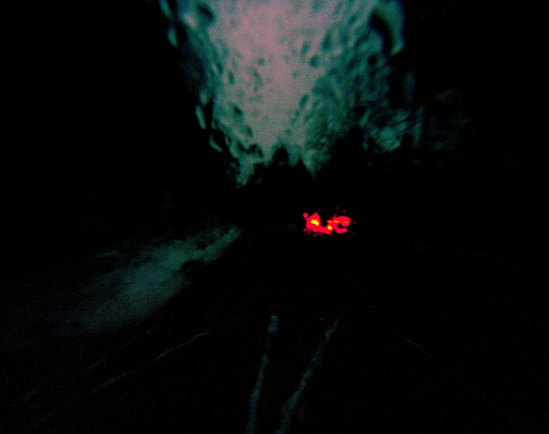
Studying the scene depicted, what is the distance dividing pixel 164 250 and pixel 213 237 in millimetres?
6297

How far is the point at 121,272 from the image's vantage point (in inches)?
177

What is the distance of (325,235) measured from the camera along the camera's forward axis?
26.4 feet

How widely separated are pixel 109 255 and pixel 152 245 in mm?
1719

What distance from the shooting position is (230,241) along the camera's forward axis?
12.7 meters

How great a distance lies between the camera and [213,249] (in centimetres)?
984

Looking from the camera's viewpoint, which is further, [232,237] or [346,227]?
[232,237]

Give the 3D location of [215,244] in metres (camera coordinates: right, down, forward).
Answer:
(-3.55, 1.47, 11.38)

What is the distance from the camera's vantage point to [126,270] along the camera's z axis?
4.65 meters

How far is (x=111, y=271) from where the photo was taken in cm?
428

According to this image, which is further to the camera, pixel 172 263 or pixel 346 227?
pixel 346 227

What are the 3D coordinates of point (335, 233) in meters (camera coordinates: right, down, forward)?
(2.49, 0.60, 8.03)

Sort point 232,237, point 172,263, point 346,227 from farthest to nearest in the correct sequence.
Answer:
point 232,237 → point 346,227 → point 172,263

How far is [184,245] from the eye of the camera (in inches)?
313

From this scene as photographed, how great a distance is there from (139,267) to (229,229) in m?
16.4

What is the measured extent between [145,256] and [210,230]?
8.57m

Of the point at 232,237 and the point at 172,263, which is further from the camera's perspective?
the point at 232,237

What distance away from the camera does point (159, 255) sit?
610 centimetres

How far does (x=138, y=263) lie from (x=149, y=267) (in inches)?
11.8

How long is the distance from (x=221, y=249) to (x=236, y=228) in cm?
1836

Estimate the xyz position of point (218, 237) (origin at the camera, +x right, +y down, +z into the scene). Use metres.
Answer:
(-4.03, 1.32, 13.55)

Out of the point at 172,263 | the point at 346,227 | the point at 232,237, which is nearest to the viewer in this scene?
the point at 172,263

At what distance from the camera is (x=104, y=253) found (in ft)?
14.9
